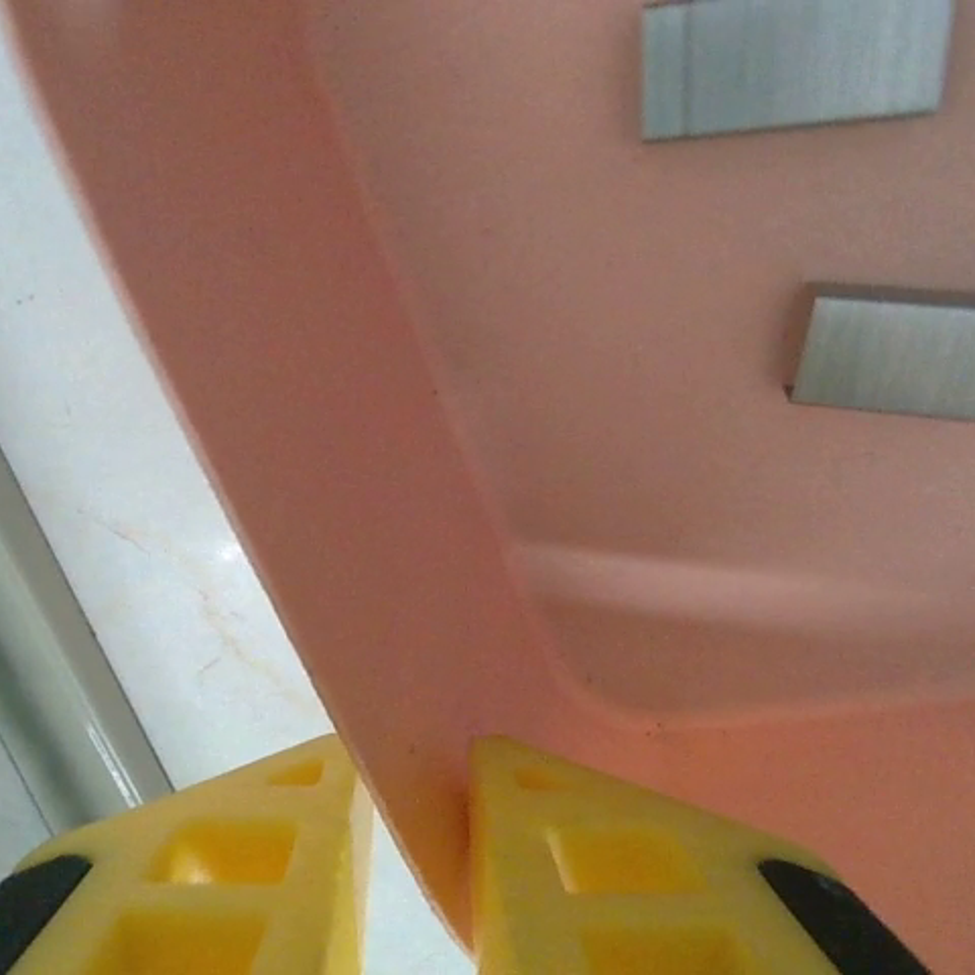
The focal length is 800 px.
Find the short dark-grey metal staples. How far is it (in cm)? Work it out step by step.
Position in the image: (904, 356)
Edges: (903, 413), (914, 298)
Apparent size = sqrt((914 - 903)^2 + (413 - 298)^2) = 116 px
True size ≈ 1.3 cm
Depth = focal length * true size / apparent size = 800 * 1.3 / 116 = 9.0 cm
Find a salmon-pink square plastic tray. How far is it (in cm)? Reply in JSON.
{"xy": [356, 407], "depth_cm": 8.7}
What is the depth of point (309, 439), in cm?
7.9
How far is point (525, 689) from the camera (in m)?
0.108
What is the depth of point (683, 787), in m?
0.110
